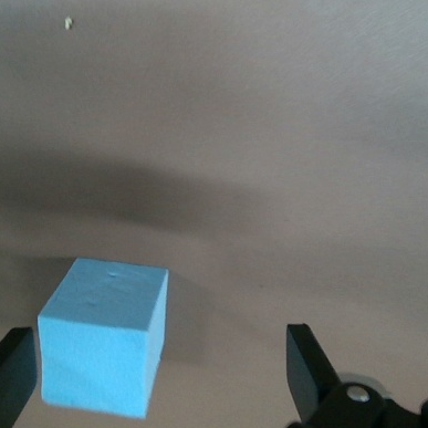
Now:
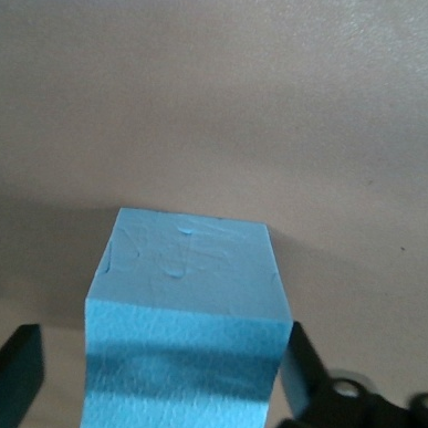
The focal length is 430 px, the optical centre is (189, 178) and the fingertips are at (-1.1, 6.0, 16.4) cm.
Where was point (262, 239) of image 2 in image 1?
[160, 279]
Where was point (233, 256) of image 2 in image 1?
[135, 291]
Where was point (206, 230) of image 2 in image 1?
[125, 273]
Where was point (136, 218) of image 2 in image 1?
[84, 265]
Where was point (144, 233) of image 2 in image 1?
[85, 276]
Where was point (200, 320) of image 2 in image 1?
[100, 331]
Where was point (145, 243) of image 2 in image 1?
[83, 283]
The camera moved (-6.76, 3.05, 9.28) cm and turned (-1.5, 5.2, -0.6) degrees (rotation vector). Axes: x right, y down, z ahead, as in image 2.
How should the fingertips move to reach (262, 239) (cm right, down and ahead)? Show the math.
In image 1: (160, 279)
Lens distortion: small
Corrected for the turn = (160, 279) rotated by (1.5, -5.2, 0.6) degrees = (120, 268)
Parallax in x = 120 - 262 = -142 px
Pixels from centre = 120 - 189 = -69 px
Depth = (focal length * move right - pixels from centre * move ahead) / parallax = (430 * (-6.76) - (-69) * 9.28) / (-142) = (-2906.8 - (-640.32)) / (-142) = -2266.48 / (-142) = 16.0 cm
Right of the camera = (x - centre x) * depth / focal length = (262 - 189) * 16.0 / 430 = 2.7 cm
Down from the camera = (y - centre y) * depth / focal length = (239 - 178) * 16.0 / 430 = 2.3 cm
Offset = (right, down, depth) - fingertips = (2.7, 2.3, 16.0) - (-1.1, 6.0, 16.4) = (3.8, -3.7, -0.4) cm
Between the fingers? no
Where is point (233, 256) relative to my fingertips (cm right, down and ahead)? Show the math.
In image 1: (135, 291)
Lens distortion: small
Corrected for the turn = (135, 291) rotated by (1.5, -5.2, 0.6) degrees = (94, 280)
Parallax in x = 94 - 233 = -139 px
Pixels from centre = 94 - 189 = -95 px
Depth = (focal length * move right - pixels from centre * move ahead) / parallax = (430 * (-6.76) - (-95) * 9.28) / (-139) = (-2906.8 - (-881.6)) / (-139) = -2025.2 / (-139) = 14.6 cm
Right of the camera = (x - centre x) * depth / focal length = (233 - 189) * 14.6 / 430 = 1.5 cm
Down from the camera = (y - centre y) * depth / focal length = (256 - 178) * 14.6 / 430 = 2.6 cm
Offset = (right, down, depth) - fingertips = (1.5, 2.6, 14.6) - (-1.1, 6.0, 16.4) = (2.6, -3.4, -1.8) cm
Between the fingers? no
